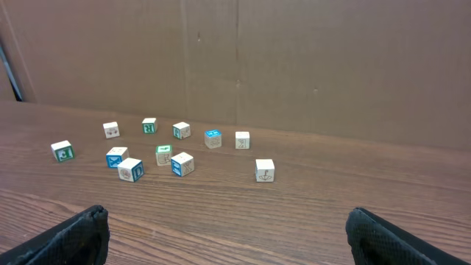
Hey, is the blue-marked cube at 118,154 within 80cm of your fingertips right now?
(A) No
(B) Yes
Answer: B
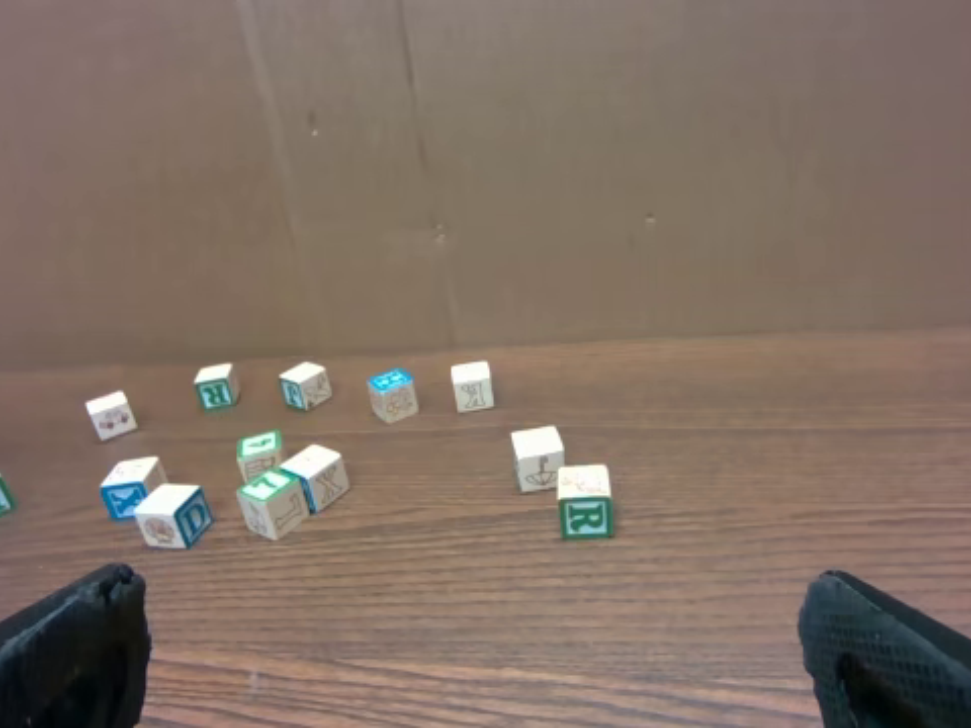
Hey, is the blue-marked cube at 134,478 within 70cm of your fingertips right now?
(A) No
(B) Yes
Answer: B
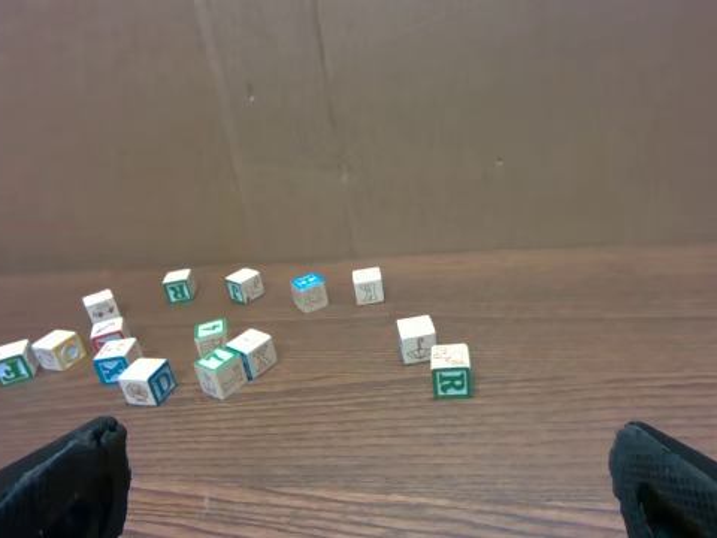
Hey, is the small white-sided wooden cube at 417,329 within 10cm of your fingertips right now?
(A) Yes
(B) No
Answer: B
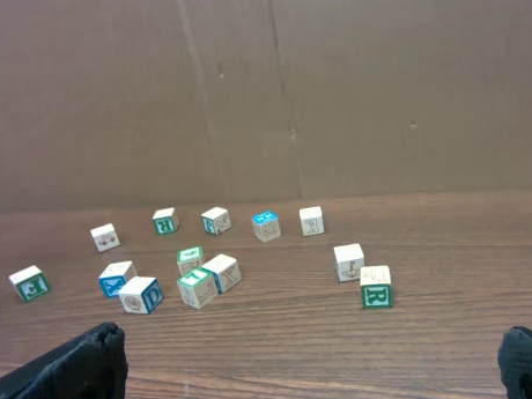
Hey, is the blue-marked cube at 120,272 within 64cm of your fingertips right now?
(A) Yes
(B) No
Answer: A
